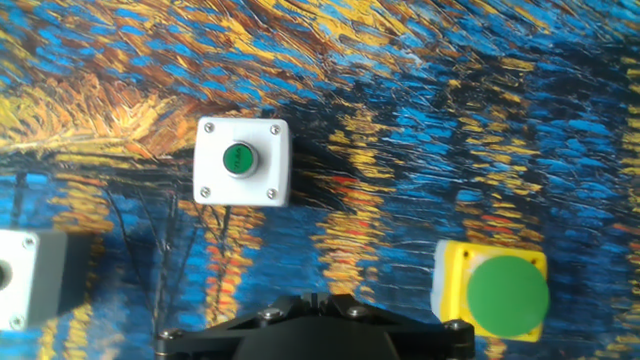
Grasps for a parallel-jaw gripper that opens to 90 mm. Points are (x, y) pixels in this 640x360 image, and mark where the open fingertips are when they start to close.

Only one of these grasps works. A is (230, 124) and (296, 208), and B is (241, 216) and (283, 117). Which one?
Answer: B

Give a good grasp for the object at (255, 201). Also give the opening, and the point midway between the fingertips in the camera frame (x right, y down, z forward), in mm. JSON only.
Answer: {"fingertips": [[190, 162], [299, 164]], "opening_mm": 90, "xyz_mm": [-65, -10, 376]}

